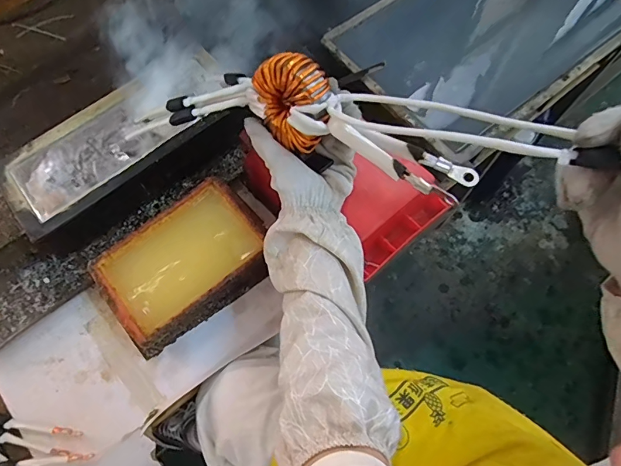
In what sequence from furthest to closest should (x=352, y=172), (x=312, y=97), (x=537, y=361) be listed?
(x=537, y=361), (x=352, y=172), (x=312, y=97)

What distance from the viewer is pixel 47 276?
554 mm

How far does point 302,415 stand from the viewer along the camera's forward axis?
1.038 ft

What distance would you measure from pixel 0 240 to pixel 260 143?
0.355 metres

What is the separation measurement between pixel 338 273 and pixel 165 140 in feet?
1.038

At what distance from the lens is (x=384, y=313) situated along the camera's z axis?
4.505 feet

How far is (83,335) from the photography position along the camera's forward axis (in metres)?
0.527

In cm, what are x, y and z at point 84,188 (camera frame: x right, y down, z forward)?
(-29.1, -5.8, 52.1)

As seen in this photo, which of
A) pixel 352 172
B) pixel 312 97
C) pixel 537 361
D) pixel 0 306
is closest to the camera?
pixel 312 97

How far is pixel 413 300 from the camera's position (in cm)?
137.7

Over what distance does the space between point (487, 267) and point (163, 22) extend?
1201mm

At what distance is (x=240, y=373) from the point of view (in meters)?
0.460

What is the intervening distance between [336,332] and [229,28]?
0.473 meters

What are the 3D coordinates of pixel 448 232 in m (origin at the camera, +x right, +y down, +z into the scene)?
(0.456, -0.003, 1.456)

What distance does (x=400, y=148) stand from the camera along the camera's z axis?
40.7cm

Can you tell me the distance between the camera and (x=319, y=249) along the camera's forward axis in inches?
16.25

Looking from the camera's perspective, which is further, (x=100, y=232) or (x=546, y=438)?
(x=100, y=232)

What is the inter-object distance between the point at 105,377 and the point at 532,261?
131.3 centimetres

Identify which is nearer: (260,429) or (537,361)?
(260,429)

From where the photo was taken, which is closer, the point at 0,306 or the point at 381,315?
the point at 0,306

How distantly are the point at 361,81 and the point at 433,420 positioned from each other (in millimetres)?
453

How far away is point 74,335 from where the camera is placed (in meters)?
0.526

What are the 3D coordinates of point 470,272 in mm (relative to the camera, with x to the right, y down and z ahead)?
(512, 127, 1406)
